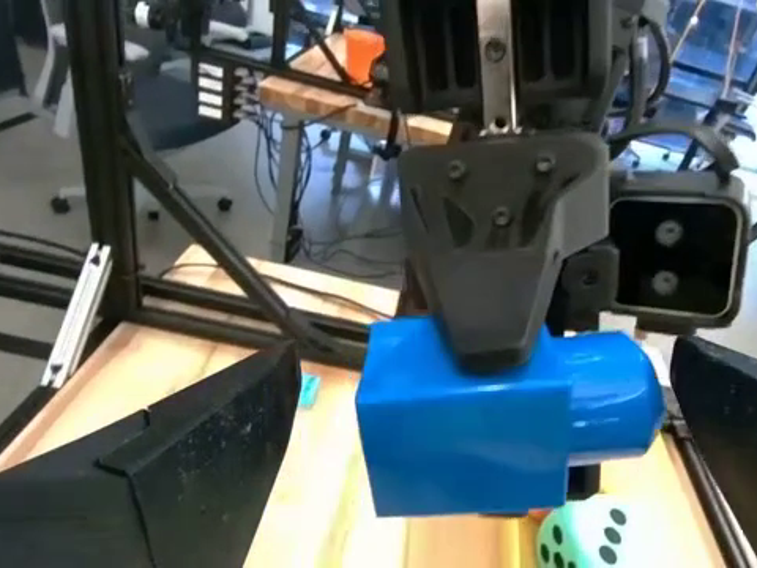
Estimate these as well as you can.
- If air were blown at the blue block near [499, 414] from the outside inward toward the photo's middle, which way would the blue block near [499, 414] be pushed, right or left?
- left
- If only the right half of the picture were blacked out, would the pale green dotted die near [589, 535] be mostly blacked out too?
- yes
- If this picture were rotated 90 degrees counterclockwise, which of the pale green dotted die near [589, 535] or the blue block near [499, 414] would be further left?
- the blue block
